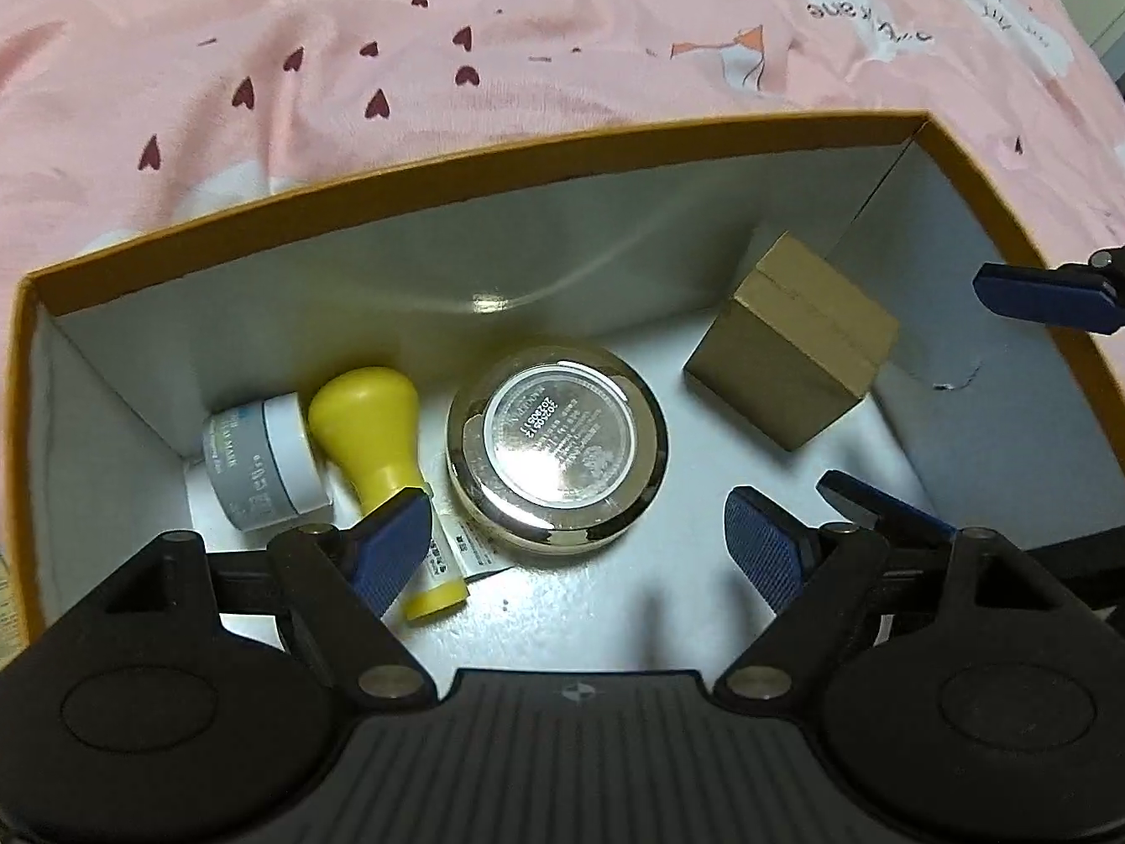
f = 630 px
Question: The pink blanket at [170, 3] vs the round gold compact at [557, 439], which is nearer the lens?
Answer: Looks like the round gold compact.

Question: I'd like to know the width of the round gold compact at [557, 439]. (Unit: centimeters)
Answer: Around 7.4 centimeters, I'd say.

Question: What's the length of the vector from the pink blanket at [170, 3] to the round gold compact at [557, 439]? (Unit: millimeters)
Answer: Estimated: 312 millimeters.

